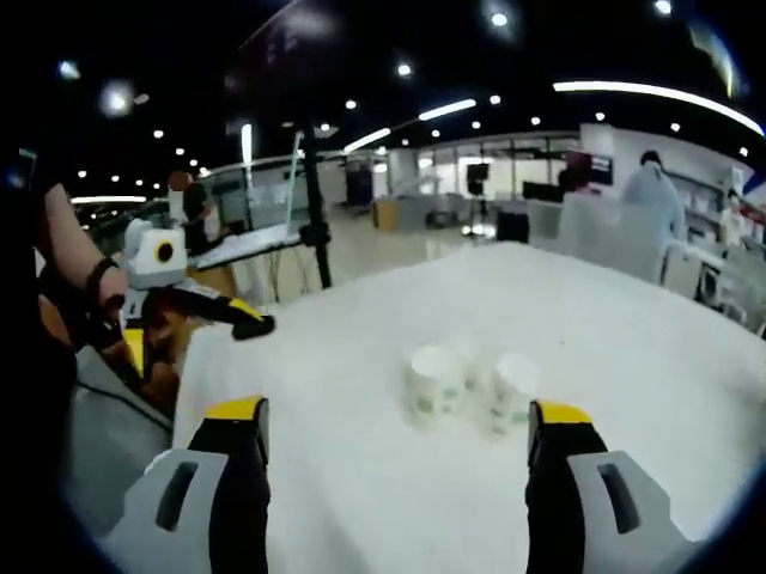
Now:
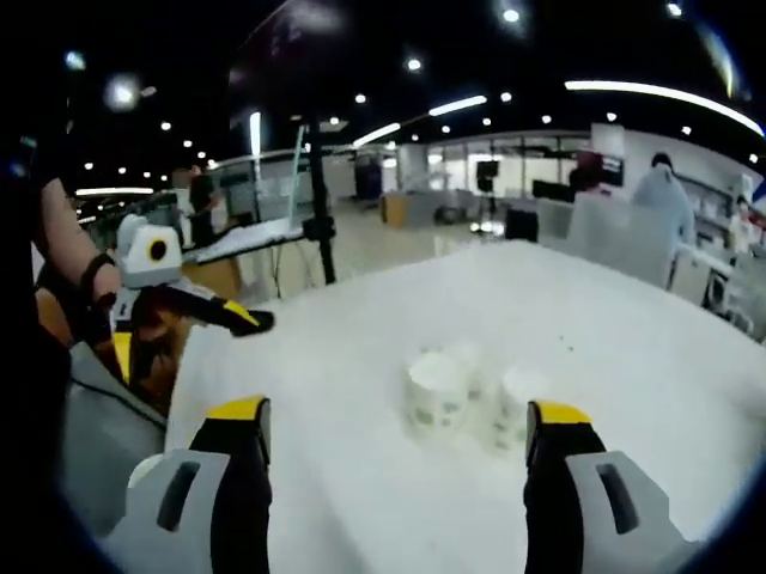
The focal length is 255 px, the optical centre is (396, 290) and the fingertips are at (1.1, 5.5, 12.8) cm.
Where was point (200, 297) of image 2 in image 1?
[206, 296]
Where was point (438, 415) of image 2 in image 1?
[438, 402]
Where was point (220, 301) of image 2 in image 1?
[226, 300]
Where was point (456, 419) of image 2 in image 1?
[455, 406]
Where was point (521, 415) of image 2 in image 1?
[516, 399]
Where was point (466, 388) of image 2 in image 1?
[463, 378]
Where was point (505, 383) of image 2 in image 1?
[500, 370]
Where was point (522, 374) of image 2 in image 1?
[515, 363]
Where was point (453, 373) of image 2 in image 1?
[450, 363]
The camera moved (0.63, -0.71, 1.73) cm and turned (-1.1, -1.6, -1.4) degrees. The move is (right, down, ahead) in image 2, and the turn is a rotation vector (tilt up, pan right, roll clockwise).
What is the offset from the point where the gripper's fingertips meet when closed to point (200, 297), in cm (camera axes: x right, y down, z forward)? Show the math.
Same point in image 1: (206, 296)
Lens distortion: too large to triangulate
Estimated depth ≈ 22.3 cm
Right of the camera ≈ -22.0 cm
Down from the camera ≈ 0.7 cm
From the fingertips = (right, down, depth) - fingertips = (-22.0, 0.7, 22.3) - (1.1, 5.5, 12.8) = (-23.1, -4.8, 9.5) cm
If I closed now, would that point be between the fingertips? no
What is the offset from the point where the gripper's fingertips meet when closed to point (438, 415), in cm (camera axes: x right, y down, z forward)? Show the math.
Same point in image 1: (438, 402)
Lens distortion: too large to triangulate
Estimated depth ≈ 20.0 cm
Right of the camera ≈ 3.7 cm
Down from the camera ≈ 10.8 cm
From the fingertips = (right, down, depth) - fingertips = (3.7, 10.8, 20.0) - (1.1, 5.5, 12.8) = (2.6, 5.3, 7.2) cm
If I closed now, would that point be between the fingertips? no
